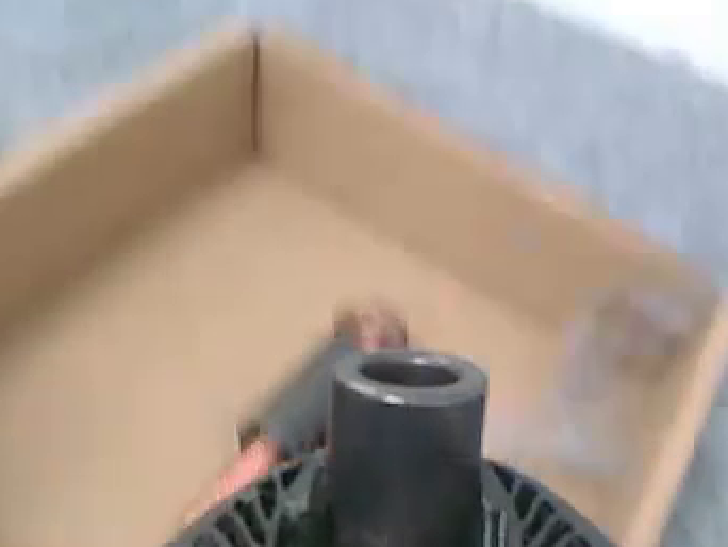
Q: I need the actual distance from the black sleeve seen at 401,490 to the cardboard box seen at 15,233, not the on-screen one. I need it in mm. Leave out the unit.
A: 144
Q: Which is nearest the camera out of the black sleeve seen at 401,490 and the cardboard box seen at 15,233?
A: black sleeve
Q: So how far away from us is the spot at pixel 13,428 in this picture? I need it in mm. Leave out the unit.
A: 216
Q: Tell me the distance from the viewpoint to the spot at pixel 275,422. I need it in mm. Leave out the unit.
A: 215
Q: Need to know the nearer one: the spot at pixel 556,86 or the spot at pixel 712,262.
A: spot at pixel 712,262
Q: So how far is the spot at pixel 275,422 from the spot at pixel 13,428? I need it in mm. Leave out the unit.
A: 56
Q: Which is further into the scene, the spot at pixel 594,160 or the spot at pixel 145,445?
A: spot at pixel 594,160
